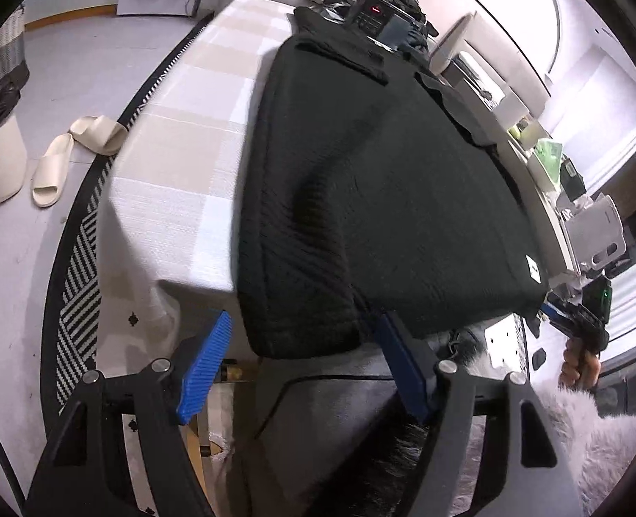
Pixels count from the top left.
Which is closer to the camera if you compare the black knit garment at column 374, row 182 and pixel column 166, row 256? pixel column 166, row 256
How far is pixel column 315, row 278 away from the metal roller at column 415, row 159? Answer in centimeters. no metal roller in view
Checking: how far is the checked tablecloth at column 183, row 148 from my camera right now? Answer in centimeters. 14.7 centimeters
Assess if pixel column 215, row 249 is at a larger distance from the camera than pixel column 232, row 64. no
